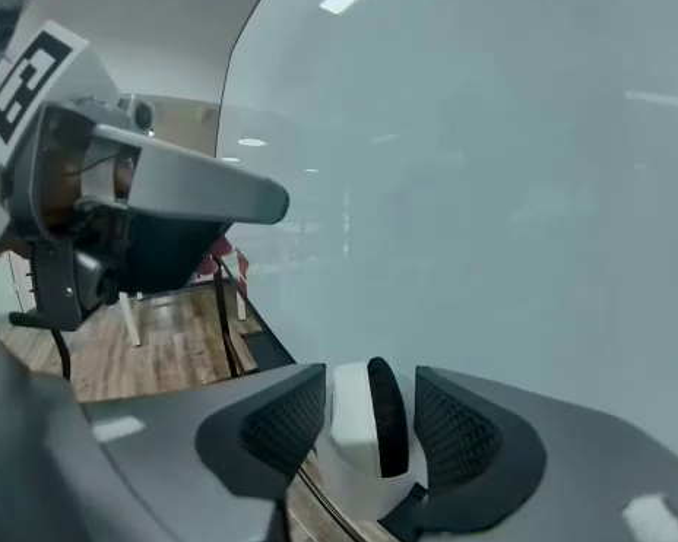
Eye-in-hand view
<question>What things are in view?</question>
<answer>A glossy whiteboard, gripper jaws around a white and black object, another gripper device with a black and white marker tag, and a wood-look floor.</answer>
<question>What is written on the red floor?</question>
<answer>The floor isn't red; it's wood-look brown.</answer>
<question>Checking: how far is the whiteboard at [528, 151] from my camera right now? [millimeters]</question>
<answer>Along the camera's viewing axis, the whiteboard at [528, 151] is 67 millimetres out.</answer>
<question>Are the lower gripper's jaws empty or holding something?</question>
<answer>They are closed around a white and black object.</answer>
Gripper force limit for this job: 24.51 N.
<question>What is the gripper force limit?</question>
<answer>24.51 N</answer>
